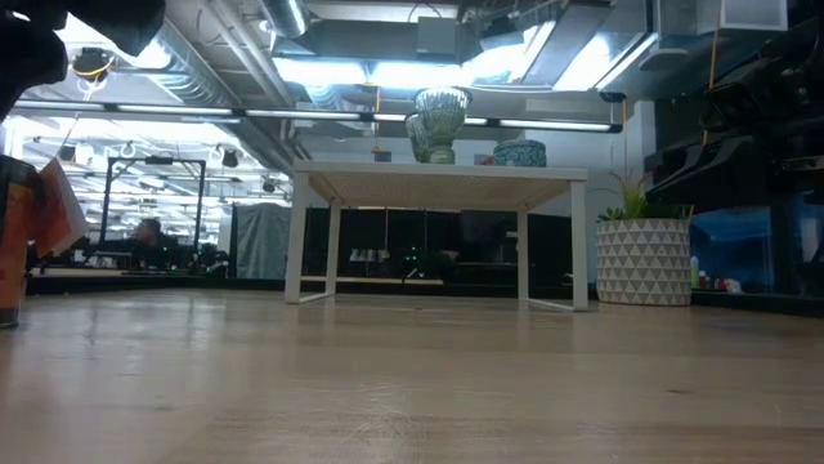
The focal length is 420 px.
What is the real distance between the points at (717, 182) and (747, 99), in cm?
7.4
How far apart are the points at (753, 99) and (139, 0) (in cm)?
46.4
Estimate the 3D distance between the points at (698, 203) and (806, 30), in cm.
17.5
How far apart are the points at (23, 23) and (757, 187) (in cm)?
55.9
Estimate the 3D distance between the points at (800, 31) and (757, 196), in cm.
15.5
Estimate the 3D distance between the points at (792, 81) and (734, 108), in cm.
4.8
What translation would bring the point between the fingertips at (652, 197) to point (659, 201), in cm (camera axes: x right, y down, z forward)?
0.1, 0.4, -1.0
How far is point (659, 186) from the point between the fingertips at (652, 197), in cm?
1.6
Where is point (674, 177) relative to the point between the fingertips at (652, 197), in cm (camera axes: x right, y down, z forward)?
2.4, -1.9, 0.7
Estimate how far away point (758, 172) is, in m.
0.33
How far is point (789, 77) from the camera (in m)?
0.32
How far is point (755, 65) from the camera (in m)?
0.35
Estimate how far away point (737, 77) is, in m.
0.35
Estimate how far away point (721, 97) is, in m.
0.38
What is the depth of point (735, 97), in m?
0.36
